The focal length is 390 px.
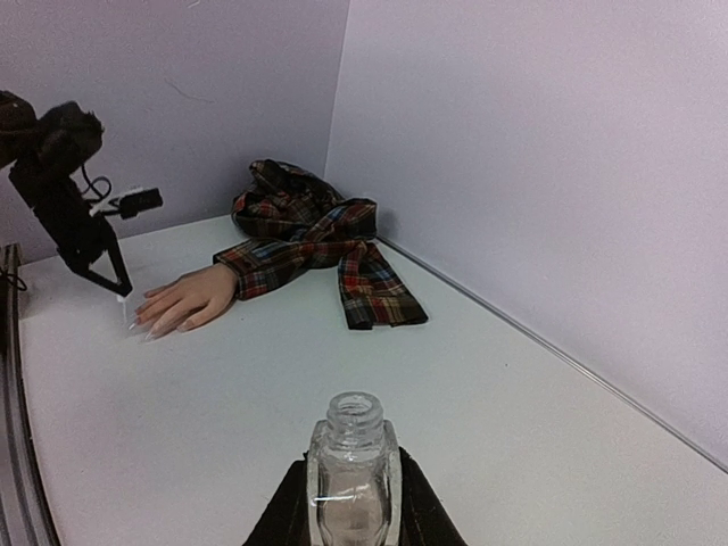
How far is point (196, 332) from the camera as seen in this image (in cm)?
51.1

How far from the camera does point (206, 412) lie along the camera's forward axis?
0.404m

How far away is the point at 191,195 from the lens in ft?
2.554

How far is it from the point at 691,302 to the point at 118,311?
86.0 cm

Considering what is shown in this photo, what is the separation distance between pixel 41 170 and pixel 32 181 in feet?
0.067

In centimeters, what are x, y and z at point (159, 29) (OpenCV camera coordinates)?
(-35.7, -44.6, 55.7)

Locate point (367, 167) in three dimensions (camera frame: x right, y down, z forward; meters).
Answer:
(0.028, -0.244, 0.882)

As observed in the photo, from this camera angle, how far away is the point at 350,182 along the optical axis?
94.0 centimetres

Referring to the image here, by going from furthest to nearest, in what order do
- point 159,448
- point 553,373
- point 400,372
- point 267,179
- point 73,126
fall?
point 267,179, point 553,373, point 400,372, point 159,448, point 73,126

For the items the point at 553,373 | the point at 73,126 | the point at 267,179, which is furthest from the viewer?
the point at 267,179

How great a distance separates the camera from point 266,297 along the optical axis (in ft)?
1.993

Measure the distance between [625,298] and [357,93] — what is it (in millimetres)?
701

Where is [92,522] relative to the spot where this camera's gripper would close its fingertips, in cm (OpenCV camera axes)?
(-24.8, 18.2, 16.3)

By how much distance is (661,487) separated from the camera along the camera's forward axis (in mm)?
363

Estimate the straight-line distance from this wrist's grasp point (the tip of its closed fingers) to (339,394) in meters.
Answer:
0.384

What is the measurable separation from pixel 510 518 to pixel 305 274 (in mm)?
497

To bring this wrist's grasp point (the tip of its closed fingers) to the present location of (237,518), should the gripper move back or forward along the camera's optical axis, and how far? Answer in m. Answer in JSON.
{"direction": "forward", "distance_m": 0.212}

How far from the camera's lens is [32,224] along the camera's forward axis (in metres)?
0.559

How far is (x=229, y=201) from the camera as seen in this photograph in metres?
0.850

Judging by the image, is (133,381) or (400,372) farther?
(400,372)

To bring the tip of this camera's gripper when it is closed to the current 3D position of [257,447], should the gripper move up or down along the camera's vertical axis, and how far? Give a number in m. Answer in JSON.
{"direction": "down", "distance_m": 0.133}

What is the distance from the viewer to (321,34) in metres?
0.788

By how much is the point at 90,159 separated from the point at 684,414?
3.725ft

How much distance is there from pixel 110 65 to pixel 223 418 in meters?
0.615

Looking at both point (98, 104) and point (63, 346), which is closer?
point (63, 346)

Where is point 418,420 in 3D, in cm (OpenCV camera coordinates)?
(7.5, 17.7, 44.7)

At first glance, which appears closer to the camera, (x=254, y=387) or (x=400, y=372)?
(x=254, y=387)
